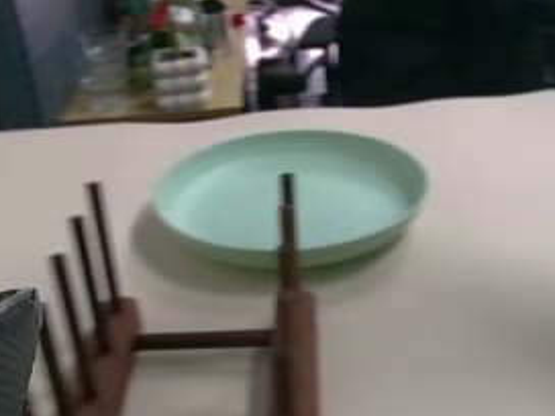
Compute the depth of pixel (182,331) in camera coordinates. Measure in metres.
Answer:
Roughly 0.442 metres.
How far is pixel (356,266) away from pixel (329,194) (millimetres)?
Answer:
About 103 millimetres, straight-line.
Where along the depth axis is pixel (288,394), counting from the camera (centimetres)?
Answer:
I'd say 35.6 centimetres.
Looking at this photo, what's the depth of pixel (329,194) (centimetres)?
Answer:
About 59.1 centimetres from the camera.
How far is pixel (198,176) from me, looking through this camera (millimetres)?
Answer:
Roughly 617 millimetres.
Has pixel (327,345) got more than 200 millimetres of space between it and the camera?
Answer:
yes
